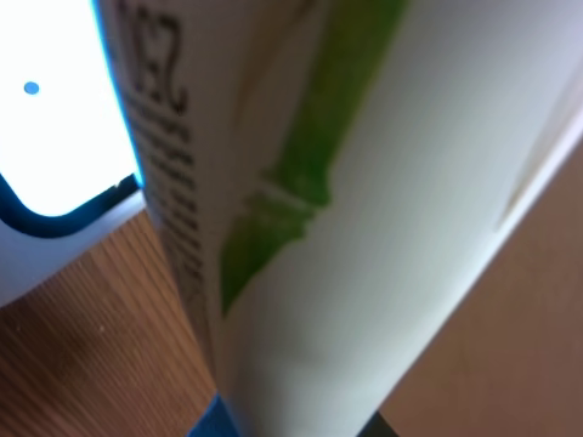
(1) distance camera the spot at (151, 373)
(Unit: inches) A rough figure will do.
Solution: 9 in, roughly.
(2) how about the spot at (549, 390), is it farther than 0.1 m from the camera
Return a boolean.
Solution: True
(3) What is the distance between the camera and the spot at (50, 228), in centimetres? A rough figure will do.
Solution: I'd say 10 cm.
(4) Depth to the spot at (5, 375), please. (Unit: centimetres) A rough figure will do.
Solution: It's 15 cm away.
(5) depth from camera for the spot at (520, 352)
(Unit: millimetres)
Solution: The camera is 260 mm from the spot at (520, 352).
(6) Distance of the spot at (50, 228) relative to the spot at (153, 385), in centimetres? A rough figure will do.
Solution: Straight line: 15 cm.
